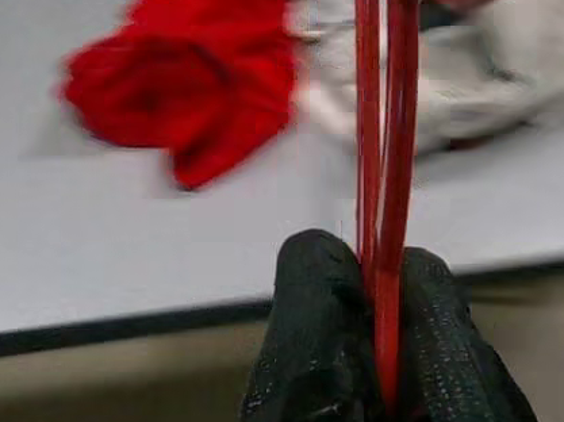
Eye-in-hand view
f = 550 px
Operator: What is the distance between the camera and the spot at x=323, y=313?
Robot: 66 millimetres.
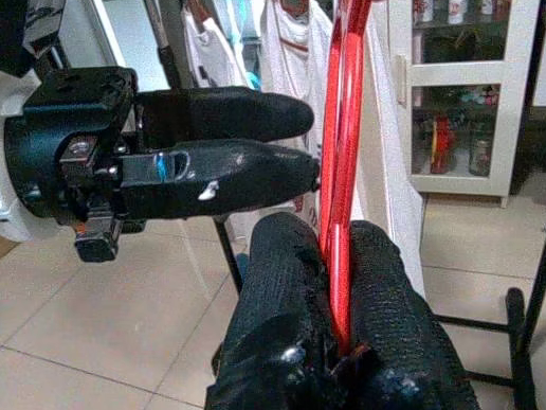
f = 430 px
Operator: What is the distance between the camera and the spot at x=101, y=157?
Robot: 140 millimetres.
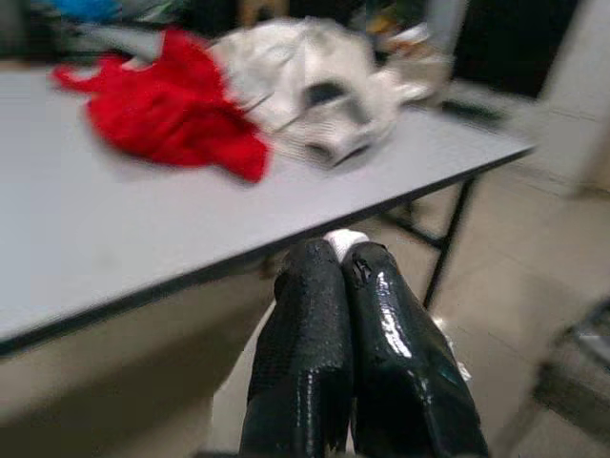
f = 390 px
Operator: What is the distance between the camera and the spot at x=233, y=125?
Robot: 464 millimetres.
